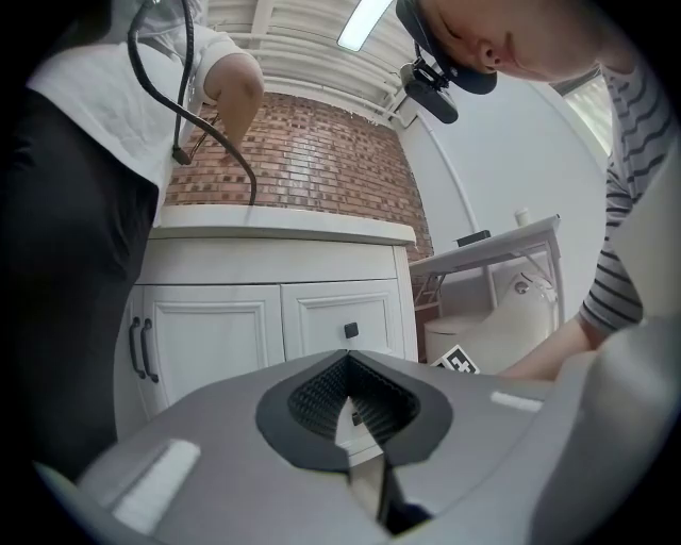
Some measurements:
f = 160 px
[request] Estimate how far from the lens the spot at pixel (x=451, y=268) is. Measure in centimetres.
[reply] About 76.6 centimetres
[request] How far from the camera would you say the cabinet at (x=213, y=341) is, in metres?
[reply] About 0.238 metres
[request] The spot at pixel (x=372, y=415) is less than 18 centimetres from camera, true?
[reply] Yep
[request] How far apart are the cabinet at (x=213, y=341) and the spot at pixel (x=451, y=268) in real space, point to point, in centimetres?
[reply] About 99.3 centimetres
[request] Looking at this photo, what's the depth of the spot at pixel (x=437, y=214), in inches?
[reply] About 46.7 inches
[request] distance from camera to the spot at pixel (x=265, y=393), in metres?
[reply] About 0.056 metres
